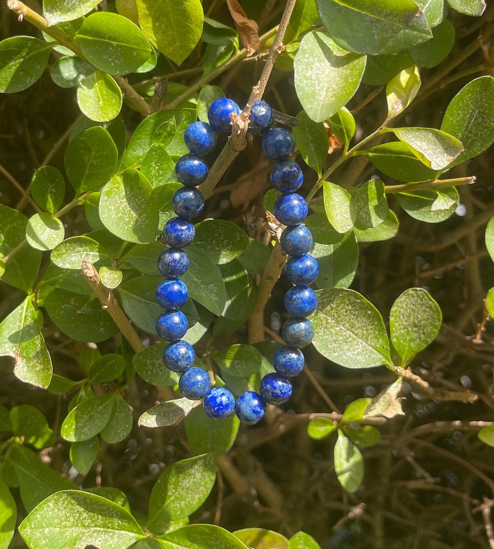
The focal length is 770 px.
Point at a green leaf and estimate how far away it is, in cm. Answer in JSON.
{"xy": [325, 76], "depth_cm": 18.2}
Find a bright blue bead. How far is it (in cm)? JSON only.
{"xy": [222, 114], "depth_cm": 18.3}
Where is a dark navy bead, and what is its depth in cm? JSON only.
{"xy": [195, 384], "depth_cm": 19.0}
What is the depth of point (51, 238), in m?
0.190
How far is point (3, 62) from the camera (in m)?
0.191
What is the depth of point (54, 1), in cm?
17.5
